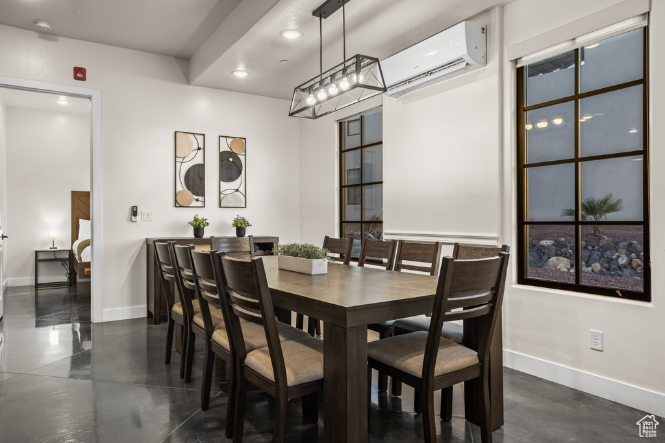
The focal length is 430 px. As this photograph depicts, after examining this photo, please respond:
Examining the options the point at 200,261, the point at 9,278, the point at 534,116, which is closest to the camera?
the point at 200,261

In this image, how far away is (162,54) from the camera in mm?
4707

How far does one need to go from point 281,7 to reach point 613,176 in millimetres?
2461

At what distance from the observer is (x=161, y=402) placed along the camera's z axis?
238 cm

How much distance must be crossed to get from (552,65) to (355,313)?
2.40 metres

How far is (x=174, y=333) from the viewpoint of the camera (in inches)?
141

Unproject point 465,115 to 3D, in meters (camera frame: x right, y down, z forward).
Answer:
(1.04, -0.83, 3.34)

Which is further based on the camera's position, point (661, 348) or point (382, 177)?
point (382, 177)

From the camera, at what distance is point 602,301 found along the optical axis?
98.6 inches

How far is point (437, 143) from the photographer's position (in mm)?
3600

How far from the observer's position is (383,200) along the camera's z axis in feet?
13.9

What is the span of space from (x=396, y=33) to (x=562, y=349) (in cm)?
268

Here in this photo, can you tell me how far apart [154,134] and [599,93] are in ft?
13.6

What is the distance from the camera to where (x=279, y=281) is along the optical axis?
2.17 m

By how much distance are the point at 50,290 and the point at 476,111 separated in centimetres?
628

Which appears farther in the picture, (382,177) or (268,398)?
(382,177)

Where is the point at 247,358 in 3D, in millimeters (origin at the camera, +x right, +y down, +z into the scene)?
(-367, 593, 1845)

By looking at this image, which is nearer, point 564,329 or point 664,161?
point 664,161

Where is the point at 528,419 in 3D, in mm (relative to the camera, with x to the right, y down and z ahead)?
(1002, 1017, 2180)

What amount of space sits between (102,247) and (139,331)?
1.04m

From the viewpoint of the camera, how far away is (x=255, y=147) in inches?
212

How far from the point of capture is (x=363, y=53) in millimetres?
4012

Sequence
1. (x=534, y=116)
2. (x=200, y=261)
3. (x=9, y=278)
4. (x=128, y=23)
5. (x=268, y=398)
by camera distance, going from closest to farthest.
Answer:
(x=200, y=261) < (x=268, y=398) < (x=534, y=116) < (x=128, y=23) < (x=9, y=278)
